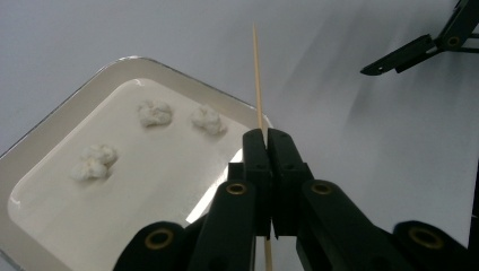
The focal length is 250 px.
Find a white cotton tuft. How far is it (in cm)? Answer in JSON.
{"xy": [154, 110], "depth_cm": 18.0}
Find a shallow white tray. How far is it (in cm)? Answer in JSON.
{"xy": [72, 221], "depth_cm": 15.3}
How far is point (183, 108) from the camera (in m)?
0.193
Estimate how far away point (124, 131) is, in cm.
18.4
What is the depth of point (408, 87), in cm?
20.6
